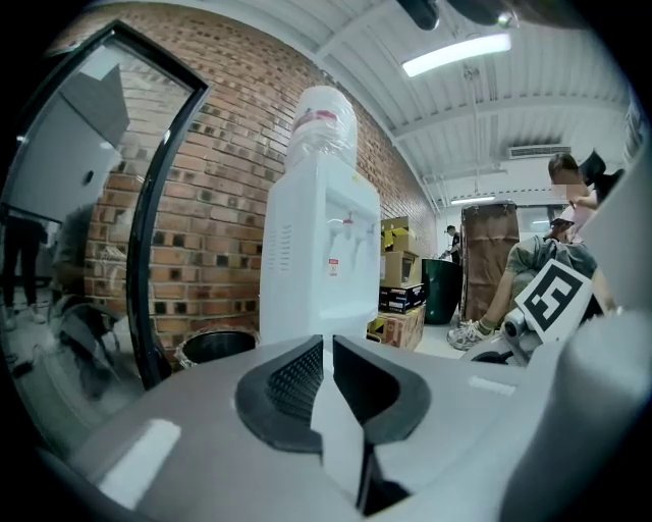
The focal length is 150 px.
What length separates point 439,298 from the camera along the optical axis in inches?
52.67

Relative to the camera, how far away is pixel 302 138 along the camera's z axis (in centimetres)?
40.7

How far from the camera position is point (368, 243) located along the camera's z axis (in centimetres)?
48.1

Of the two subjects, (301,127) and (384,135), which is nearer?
(301,127)

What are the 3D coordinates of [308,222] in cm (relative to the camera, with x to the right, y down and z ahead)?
(-3.9, -8.0, 32.3)

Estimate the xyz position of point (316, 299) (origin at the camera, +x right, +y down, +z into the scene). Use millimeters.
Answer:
(-20, 79, 304)

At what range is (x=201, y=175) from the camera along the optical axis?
445mm

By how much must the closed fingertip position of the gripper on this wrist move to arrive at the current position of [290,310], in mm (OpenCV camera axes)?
(-91, 65, 237)

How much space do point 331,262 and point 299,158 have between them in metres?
0.311

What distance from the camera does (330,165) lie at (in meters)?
0.330

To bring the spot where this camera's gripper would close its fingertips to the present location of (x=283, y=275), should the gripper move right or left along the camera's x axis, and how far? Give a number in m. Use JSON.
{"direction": "left", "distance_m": 0.115}

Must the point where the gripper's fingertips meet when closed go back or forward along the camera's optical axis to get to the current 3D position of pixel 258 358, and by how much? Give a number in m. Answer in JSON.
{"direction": "back", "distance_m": 0.042}

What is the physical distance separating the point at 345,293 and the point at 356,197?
0.263 meters

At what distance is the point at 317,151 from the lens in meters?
0.314

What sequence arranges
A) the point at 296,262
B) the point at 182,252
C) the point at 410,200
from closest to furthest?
the point at 296,262
the point at 182,252
the point at 410,200

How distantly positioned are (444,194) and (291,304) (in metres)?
4.871

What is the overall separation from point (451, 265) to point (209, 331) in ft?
6.189

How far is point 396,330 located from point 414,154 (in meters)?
3.397

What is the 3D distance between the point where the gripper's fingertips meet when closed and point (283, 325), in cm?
30.1

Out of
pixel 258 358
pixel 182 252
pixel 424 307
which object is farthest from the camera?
pixel 424 307

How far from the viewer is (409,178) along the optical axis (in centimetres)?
226.4

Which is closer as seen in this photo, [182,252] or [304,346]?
[304,346]

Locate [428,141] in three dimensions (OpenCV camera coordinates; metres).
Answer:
(1.885, -2.202, 2.103)

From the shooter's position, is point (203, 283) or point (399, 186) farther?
point (399, 186)

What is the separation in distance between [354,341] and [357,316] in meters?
0.282

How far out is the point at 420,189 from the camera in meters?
2.859

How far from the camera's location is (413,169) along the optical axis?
8.227 ft
